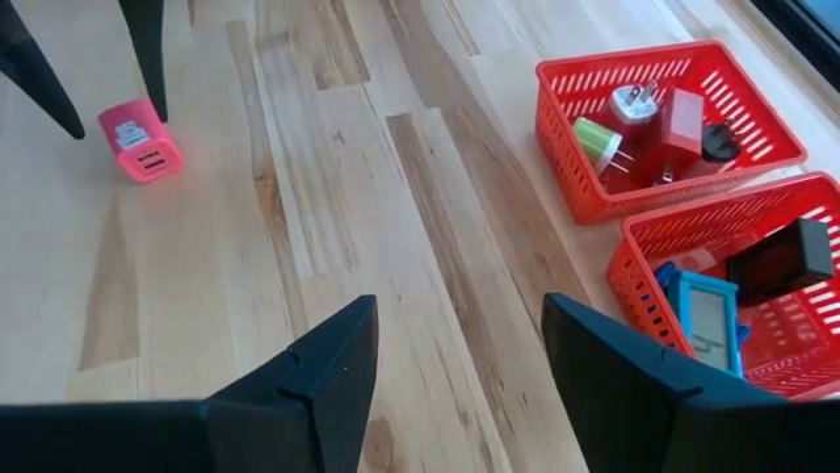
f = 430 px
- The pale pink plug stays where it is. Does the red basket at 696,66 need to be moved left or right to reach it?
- Left.
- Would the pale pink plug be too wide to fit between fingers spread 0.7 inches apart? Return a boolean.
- True
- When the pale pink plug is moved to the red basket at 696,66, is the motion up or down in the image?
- Up.
